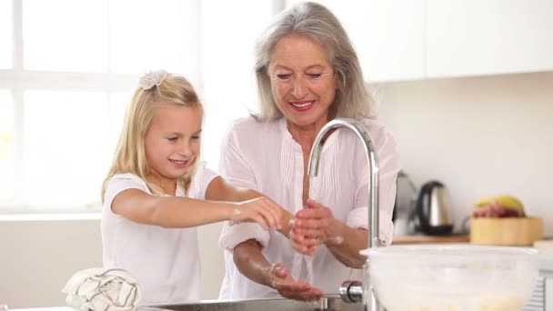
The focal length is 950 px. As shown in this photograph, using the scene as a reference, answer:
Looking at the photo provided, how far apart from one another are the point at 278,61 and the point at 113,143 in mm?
1890

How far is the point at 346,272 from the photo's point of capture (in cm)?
209

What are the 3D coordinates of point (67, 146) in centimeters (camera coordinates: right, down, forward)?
(-82, -3, 374)

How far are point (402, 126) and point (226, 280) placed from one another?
6.71 feet

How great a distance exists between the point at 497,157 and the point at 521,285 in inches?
98.2

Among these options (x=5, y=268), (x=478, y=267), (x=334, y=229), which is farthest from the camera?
(x=5, y=268)

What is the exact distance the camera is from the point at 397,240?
3.59m

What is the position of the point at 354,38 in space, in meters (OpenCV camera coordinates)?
(0.31, -0.46, 3.74)

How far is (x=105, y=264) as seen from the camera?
2047 mm

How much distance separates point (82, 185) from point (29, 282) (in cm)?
51

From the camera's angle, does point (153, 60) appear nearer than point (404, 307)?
No

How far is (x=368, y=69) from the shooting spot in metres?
3.70

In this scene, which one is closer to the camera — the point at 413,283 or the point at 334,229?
the point at 413,283

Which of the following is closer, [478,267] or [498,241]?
[478,267]

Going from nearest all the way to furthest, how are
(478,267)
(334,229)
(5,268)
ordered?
(478,267) → (334,229) → (5,268)

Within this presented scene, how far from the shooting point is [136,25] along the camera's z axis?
152 inches

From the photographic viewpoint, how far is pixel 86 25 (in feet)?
12.3

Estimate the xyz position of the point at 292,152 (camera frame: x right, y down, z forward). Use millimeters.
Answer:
(36, -7, 2139)

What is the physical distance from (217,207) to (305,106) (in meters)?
0.37

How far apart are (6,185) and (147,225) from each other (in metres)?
1.76

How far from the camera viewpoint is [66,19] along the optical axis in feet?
12.2

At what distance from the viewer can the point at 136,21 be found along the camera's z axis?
12.7ft

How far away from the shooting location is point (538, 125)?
11.9 ft
